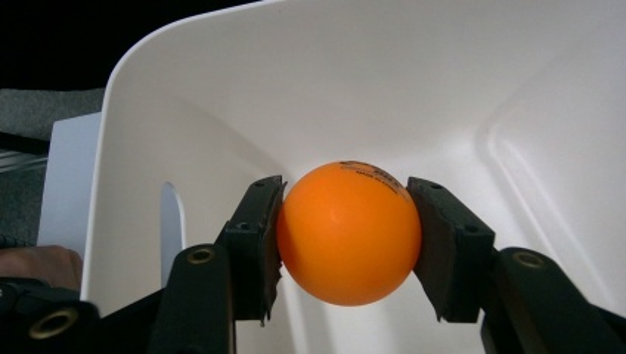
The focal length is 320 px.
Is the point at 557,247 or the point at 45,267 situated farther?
the point at 557,247

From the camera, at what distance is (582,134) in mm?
205

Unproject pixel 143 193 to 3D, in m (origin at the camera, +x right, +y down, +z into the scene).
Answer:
(-0.064, 0.007, 0.122)

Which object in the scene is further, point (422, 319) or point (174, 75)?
point (422, 319)

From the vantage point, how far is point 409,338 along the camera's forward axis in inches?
8.36

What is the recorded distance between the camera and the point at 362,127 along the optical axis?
0.225 m

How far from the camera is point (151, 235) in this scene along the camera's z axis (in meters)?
0.119

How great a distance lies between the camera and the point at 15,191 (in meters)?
1.036

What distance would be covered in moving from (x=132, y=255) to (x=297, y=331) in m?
0.147

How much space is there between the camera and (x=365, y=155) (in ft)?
0.829

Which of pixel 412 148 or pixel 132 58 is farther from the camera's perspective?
pixel 412 148

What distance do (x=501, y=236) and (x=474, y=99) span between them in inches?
3.98

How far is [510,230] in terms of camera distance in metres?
0.233

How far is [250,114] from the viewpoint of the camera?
187mm

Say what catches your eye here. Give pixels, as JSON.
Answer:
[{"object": "orange ball", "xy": [347, 233]}]

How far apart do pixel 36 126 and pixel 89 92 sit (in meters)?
0.206

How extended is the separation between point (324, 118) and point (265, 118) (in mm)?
39

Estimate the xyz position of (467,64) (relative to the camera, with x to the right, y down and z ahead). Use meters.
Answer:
(0.095, -0.069, 0.197)
